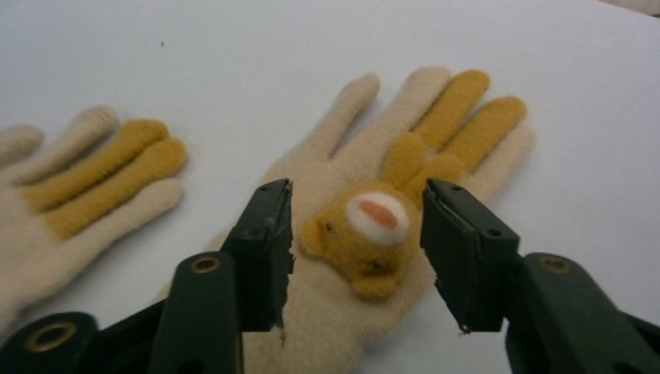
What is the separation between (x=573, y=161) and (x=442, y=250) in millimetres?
133

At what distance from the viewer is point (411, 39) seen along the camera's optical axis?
220mm

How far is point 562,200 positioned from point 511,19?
0.468 feet

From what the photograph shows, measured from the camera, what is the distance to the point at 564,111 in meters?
0.19

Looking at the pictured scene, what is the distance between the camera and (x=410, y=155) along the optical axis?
0.16m

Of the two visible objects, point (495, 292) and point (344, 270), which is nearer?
point (495, 292)

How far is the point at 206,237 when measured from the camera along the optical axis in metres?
0.15

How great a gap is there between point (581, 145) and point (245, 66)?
19.5cm

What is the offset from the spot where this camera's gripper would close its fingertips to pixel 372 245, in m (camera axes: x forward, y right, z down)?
(0.020, 0.008, 0.016)

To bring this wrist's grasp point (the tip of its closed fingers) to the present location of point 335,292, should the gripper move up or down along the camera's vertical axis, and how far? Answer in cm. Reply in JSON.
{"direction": "down", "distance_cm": 3.6}

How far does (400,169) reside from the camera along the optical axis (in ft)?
0.52

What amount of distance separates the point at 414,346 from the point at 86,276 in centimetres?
14.2

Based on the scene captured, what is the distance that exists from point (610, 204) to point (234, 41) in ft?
0.76

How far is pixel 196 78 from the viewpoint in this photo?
205mm

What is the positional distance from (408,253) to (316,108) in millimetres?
99

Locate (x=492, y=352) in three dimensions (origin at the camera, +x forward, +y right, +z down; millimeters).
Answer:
(130, 63, 64)

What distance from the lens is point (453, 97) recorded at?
0.18 m

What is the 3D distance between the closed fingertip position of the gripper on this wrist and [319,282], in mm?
38

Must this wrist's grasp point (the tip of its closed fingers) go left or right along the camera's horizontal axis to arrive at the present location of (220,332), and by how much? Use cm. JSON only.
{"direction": "left", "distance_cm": 2.6}

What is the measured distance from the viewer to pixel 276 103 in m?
0.19

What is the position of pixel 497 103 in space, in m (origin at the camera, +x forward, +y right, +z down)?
(0.179, 0.089, -0.044)

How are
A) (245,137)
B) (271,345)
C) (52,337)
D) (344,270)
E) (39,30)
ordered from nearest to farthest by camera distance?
(52,337)
(271,345)
(344,270)
(245,137)
(39,30)

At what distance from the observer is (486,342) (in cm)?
13.2

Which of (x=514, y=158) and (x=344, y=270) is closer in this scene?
(x=344, y=270)

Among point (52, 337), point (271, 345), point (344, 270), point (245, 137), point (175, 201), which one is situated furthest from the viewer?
point (245, 137)

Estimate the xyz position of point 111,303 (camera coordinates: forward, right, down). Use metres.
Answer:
(0.141, -0.091, 0.049)

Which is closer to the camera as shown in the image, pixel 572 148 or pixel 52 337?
pixel 52 337
